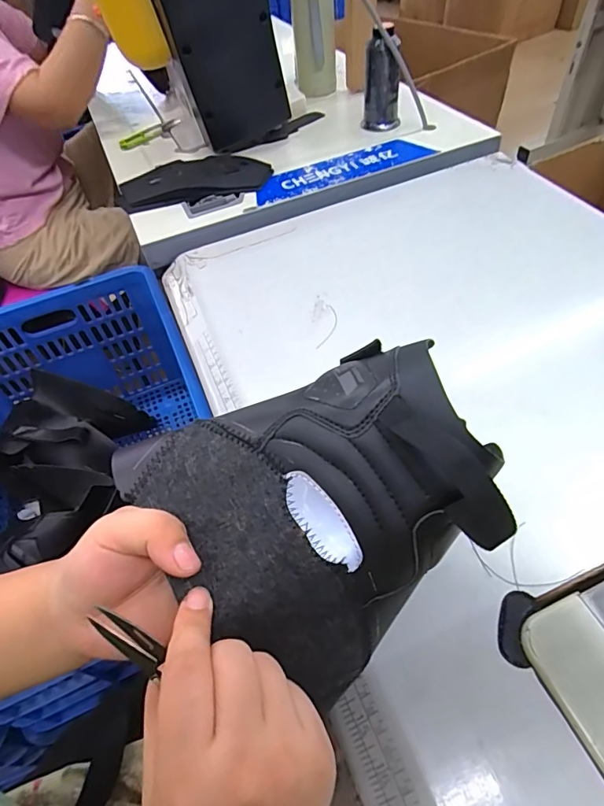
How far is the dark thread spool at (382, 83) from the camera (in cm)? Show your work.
Edge pixels: (385, 22), (380, 132)
Actual size ≈ 16.3 cm
Apparent size = √((385 − 380)² + (132 − 22)²) = 110 px
Focal length ≈ 460 px
Depth = focal length × actual size / apparent size = 460 × 16.3 / 110 = 68.2 cm
